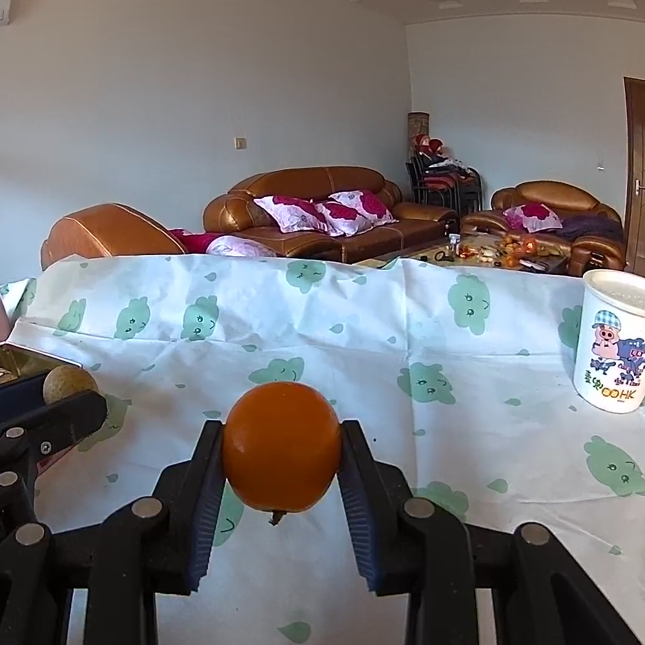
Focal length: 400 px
Question: If a spotlight sweeping sideways lit the white cartoon mug first and then the orange near (282,437), which way was it moving, left or right?
Answer: left

Question: Suppose the orange near (282,437) is centered in the frame; which way should the camera turn to center the white cartoon mug instead, left or right?
Answer: right

Question: Is it correct to say that the white cartoon mug sits farther from the camera than the orange near (282,437)?
Answer: yes

